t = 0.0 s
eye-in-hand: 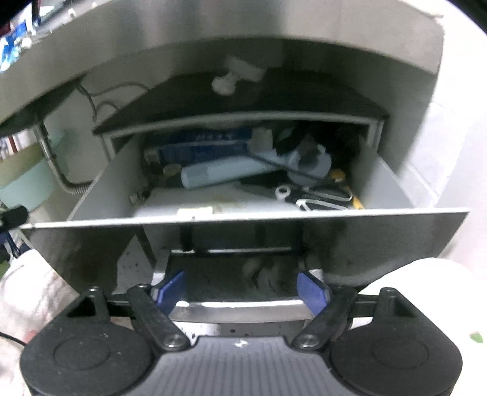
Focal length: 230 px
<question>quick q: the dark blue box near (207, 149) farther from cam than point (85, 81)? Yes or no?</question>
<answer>No.</answer>
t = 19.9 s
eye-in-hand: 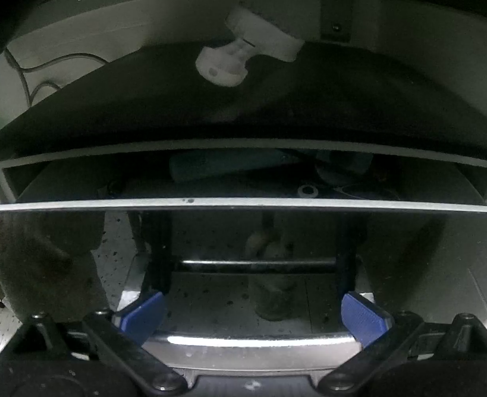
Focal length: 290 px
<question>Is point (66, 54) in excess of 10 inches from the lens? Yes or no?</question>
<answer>Yes.</answer>
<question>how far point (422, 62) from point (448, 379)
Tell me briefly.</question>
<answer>Straight-line distance, point (422, 62) to point (448, 379): 16.7 inches.</answer>
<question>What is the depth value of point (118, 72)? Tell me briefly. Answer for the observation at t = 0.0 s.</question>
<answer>The distance from the camera to point (118, 72) is 17.8 inches.</answer>
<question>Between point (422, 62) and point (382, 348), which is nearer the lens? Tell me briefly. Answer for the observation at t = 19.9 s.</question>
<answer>The nearer to the camera, of point (382, 348) and point (422, 62), is point (382, 348).</answer>
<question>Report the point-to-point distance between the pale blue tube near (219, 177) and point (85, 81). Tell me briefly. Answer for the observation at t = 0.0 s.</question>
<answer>The distance separating the pale blue tube near (219, 177) and point (85, 81) is roughly 21.6 inches.</answer>
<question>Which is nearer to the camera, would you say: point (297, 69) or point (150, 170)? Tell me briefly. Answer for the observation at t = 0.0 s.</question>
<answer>The nearer to the camera, of point (297, 69) and point (150, 170), is point (150, 170).</answer>
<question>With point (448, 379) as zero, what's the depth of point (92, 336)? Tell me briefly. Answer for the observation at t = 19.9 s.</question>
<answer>Measured from the camera, point (92, 336) sits behind point (448, 379) by 1.1 inches.</answer>
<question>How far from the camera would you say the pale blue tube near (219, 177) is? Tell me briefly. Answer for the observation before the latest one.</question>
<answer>From the lens, the pale blue tube near (219, 177) is about 14.2 inches away.</answer>
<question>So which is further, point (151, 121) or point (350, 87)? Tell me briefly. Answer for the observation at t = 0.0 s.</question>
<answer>Ranking point (151, 121) and point (350, 87) by depth, the farther comes out as point (350, 87).</answer>
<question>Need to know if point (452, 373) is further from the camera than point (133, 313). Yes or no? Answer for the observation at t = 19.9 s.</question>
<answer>No.</answer>
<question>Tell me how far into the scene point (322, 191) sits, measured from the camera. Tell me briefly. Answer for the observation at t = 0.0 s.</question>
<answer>The range from the camera to point (322, 191) is 13.4 inches.</answer>
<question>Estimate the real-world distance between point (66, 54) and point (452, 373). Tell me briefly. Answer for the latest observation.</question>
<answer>The vector from point (66, 54) to point (452, 373) has a length of 28.8 inches.</answer>
